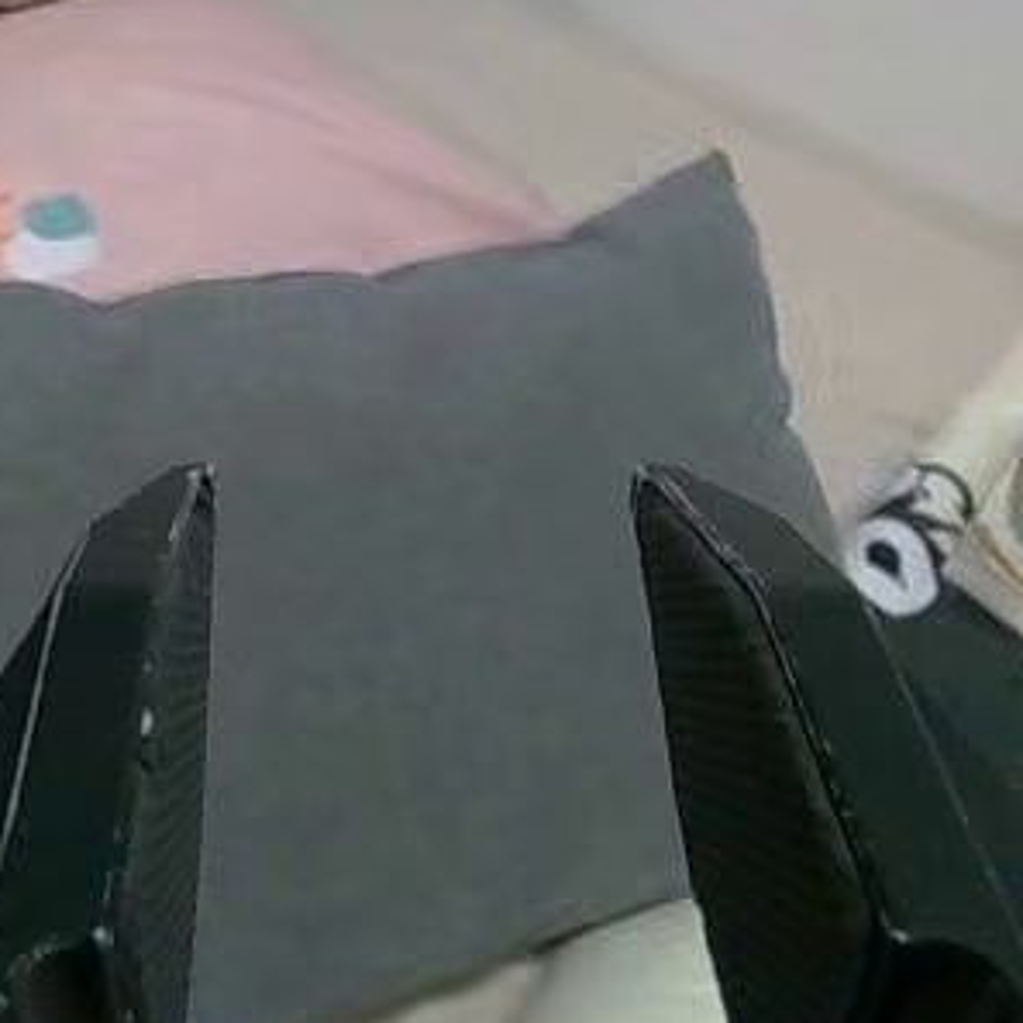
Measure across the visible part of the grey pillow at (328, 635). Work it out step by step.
Actual span ≈ 24.3 cm
Opposite edges: (237, 283), (421, 994)
Span in pixels = sqrt((421 - 237)^2 + (994 - 283)^2) = 734 px
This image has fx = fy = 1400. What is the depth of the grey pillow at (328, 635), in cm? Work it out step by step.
Depth = focal length * actual span / span in pixels = 1400 * 24.3 / 734 = 46.3 cm
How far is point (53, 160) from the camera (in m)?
0.579
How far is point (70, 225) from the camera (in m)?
0.556
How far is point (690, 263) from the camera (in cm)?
55.7
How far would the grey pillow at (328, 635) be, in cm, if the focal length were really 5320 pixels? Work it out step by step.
Depth = focal length * actual span / span in pixels = 5320 * 24.3 / 734 = 176.1 cm
